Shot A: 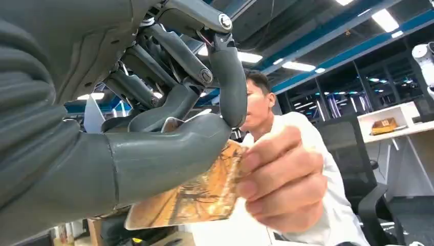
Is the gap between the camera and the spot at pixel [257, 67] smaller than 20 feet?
Yes.
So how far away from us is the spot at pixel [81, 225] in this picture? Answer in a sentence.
The range from the camera to the spot at pixel [81, 225] is 3.4 feet.
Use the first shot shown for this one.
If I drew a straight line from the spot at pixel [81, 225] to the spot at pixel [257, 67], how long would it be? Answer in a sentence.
Measured in 3D, the distance from the spot at pixel [81, 225] to the spot at pixel [257, 67] is 10.0 feet.
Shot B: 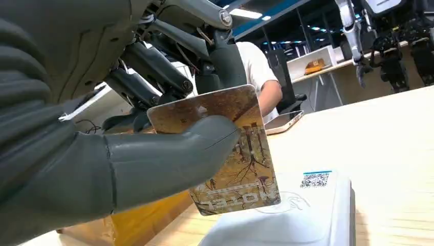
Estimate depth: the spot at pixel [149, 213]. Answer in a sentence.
By my estimate, the spot at pixel [149, 213] is 0.8 feet from the camera.
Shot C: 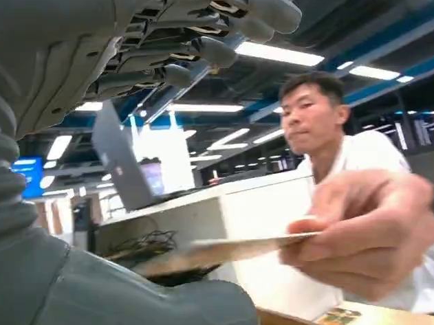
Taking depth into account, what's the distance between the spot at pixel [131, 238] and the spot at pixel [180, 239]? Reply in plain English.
Straight-line distance, the spot at pixel [131, 238] to the spot at pixel [180, 239]: 0.9 feet.
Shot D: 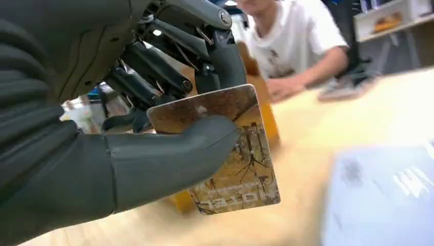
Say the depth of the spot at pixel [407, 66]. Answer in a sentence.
The photo places the spot at pixel [407, 66] at a depth of 6.1 feet.
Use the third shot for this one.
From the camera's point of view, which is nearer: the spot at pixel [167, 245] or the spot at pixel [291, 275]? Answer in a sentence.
Checking the spot at pixel [167, 245] against the spot at pixel [291, 275], the one with less depth is the spot at pixel [291, 275].
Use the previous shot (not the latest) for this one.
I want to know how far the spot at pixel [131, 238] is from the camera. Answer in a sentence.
The z-distance from the camera to the spot at pixel [131, 238] is 3.5 feet.
